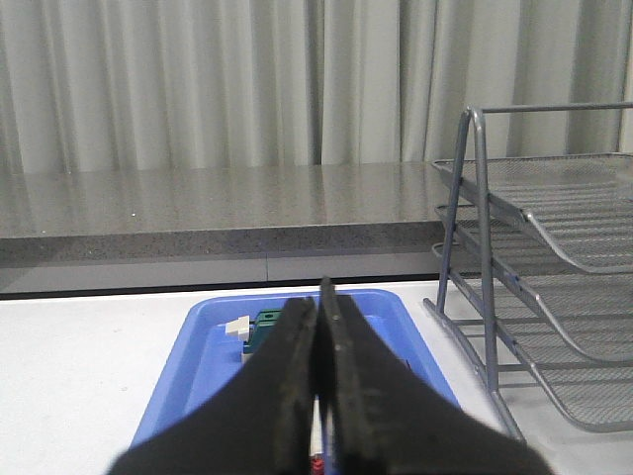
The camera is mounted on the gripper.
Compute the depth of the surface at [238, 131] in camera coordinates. 132.0 centimeters or so.
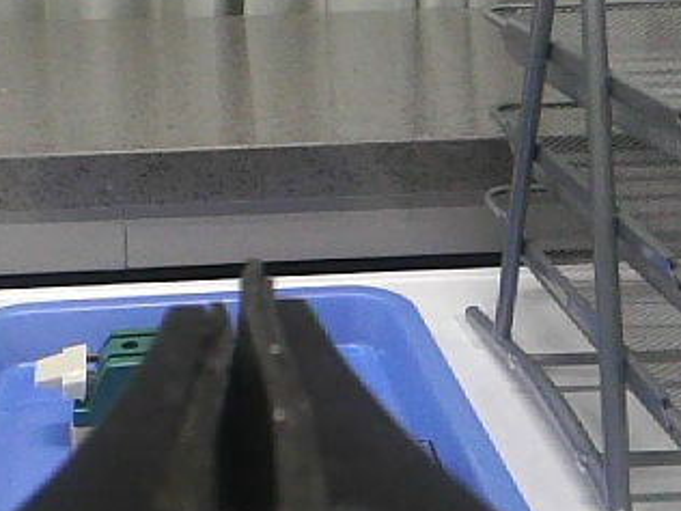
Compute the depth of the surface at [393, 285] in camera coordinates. 72.9 centimeters or so.
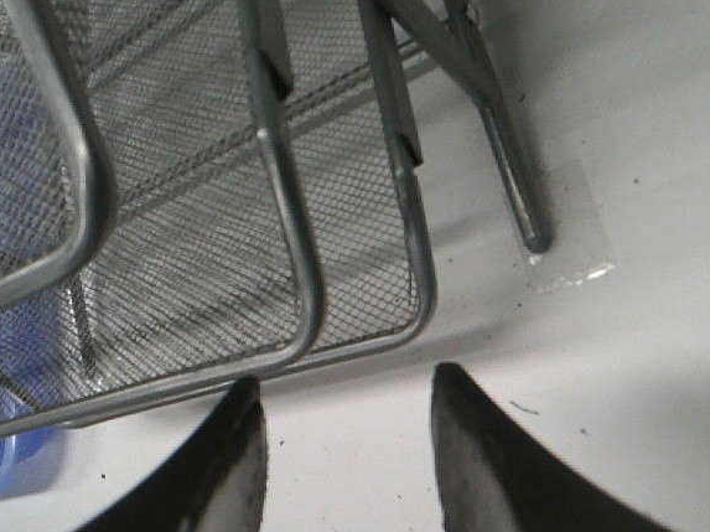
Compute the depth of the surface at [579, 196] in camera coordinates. 22.2 centimeters or so.
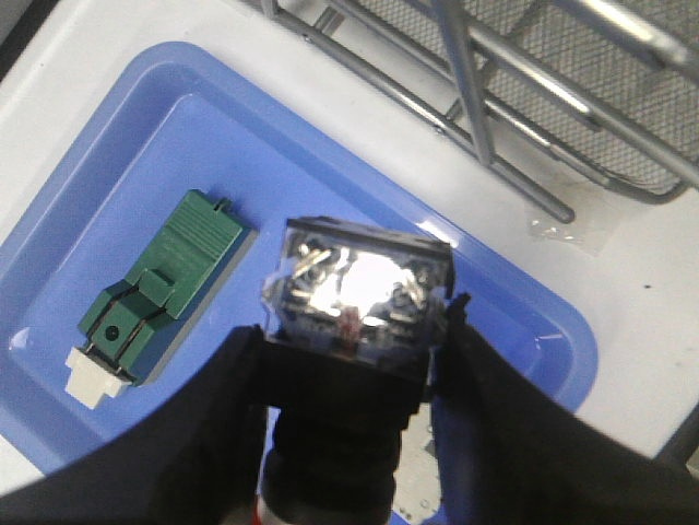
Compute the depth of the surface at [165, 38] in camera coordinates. 36.3 centimeters or so.
